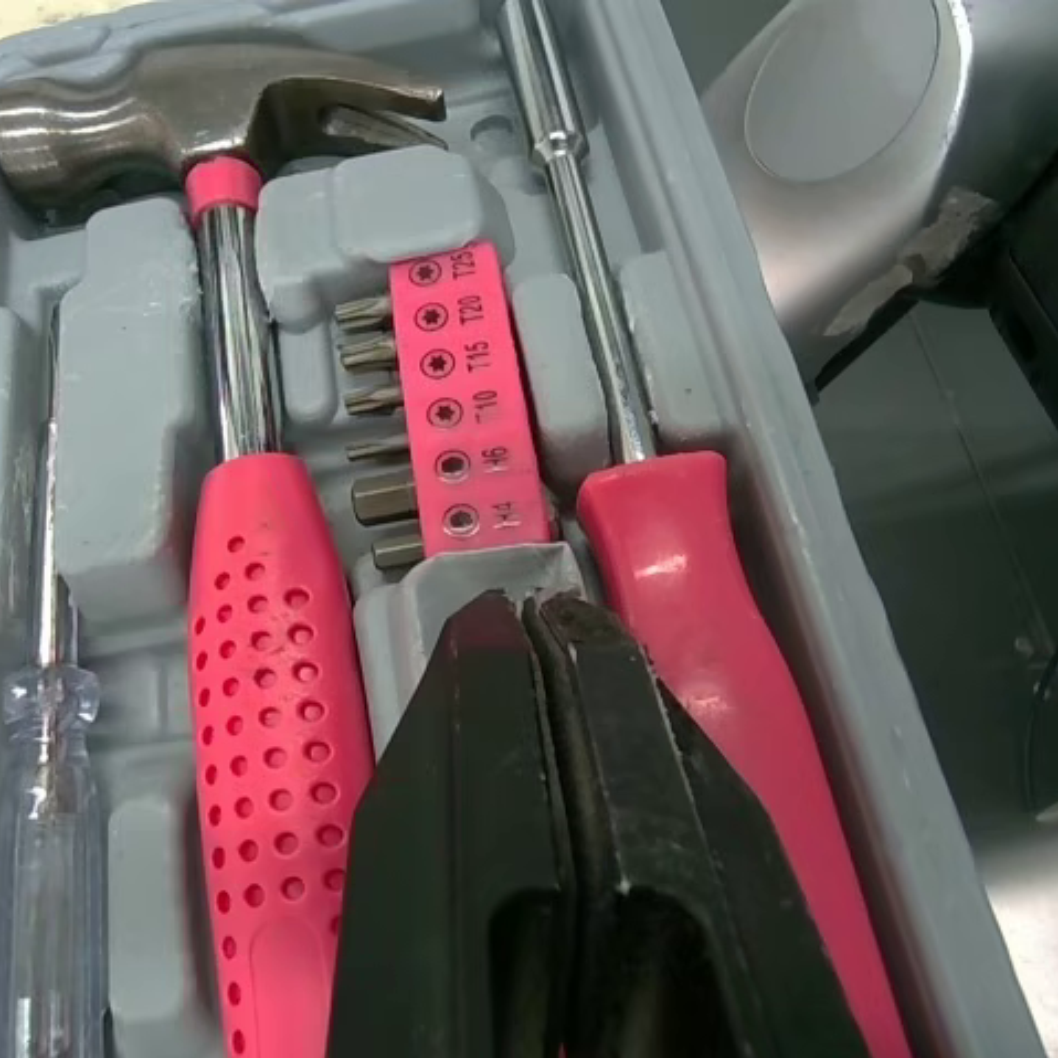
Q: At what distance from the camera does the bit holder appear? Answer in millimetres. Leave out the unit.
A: 117
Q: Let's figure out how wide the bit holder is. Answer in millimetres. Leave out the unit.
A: 16
